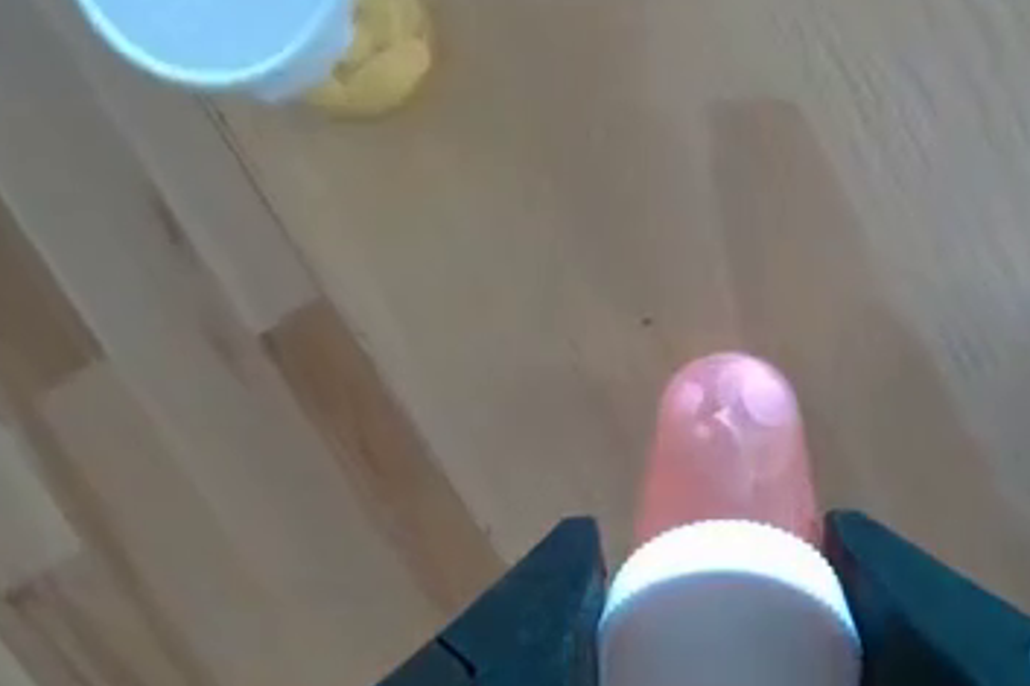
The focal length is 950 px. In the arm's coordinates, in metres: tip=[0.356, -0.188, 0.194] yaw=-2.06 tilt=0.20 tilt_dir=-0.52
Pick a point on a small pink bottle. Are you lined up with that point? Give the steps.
Small pink bottle: at (730, 655)
Where the gripper would land: (719, 551)
Gap right in the image: about -0.001 m
Gap up in the image: about -0.002 m
Image right, in the arm's axes = (cos(yaw), sin(yaw)) = (cos(-2.06), sin(-2.06)) = (-0.470, -0.883)
Image up, in the arm's axes = (-sin(yaw), cos(yaw)) = (0.883, -0.470)
Move = gap right * image right + gap up * image up = -0.001 * (-0.470, -0.883) + (-0.002) * (0.883, -0.470) = (-0.001, 0.002) m
Goal = tip + move = (0.356, -0.188) + (-0.001, 0.002) = (0.355, -0.186) m
Distance to move = sqrt((-0.001)^2 + 0.002^2) = 0.002 m
Lined up (within 0.02 m)? 0.002 < 0.02, so yes
